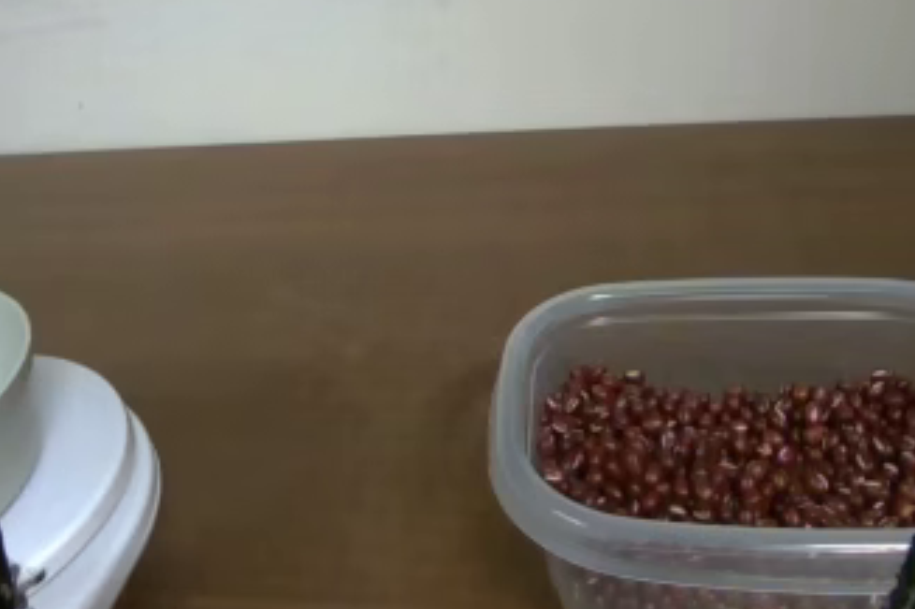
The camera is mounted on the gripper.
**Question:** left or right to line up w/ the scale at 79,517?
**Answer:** Left

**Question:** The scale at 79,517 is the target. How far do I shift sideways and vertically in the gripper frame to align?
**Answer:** 12.4 cm to the left / 13.3 cm down

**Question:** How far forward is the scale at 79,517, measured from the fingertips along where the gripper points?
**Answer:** 15.6 cm

